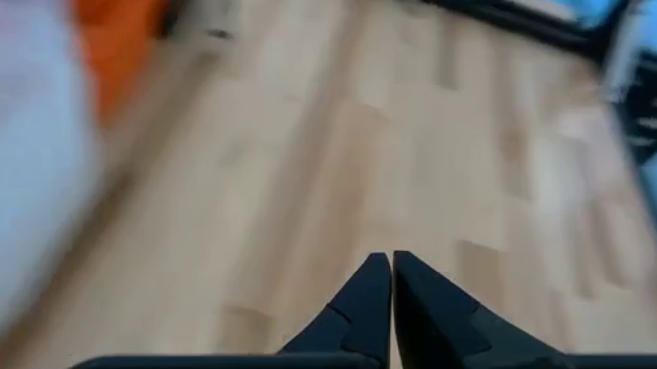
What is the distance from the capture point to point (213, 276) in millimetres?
309

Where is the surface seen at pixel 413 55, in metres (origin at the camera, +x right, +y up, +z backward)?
(0.113, 0.172, -0.568)

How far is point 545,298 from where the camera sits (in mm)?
357

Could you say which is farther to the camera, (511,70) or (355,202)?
(511,70)

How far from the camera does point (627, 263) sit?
0.405m

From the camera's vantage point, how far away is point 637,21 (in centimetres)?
61.5

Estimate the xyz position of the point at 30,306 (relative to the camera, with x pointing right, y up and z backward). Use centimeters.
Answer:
(-18.7, -7.7, -27.1)

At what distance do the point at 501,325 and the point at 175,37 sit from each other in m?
0.417

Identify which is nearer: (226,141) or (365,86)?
(226,141)

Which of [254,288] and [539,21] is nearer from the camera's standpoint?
[254,288]

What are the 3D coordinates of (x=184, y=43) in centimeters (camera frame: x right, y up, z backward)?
(-13.9, 13.5, -42.1)

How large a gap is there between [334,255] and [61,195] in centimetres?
19.0

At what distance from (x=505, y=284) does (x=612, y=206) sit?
0.202 metres

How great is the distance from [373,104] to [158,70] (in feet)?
0.731

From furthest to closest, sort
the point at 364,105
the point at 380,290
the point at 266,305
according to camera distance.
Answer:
the point at 364,105 → the point at 266,305 → the point at 380,290

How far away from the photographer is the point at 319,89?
1.561 feet

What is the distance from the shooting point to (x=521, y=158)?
0.477m

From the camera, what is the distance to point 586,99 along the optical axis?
0.602 m

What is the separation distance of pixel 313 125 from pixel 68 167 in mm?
238

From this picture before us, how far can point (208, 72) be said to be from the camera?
45.4 cm

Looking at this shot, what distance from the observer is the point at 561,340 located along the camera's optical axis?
33.3 centimetres

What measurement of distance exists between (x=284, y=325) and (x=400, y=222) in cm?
14.1

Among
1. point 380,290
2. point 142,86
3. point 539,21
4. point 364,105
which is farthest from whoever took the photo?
point 539,21
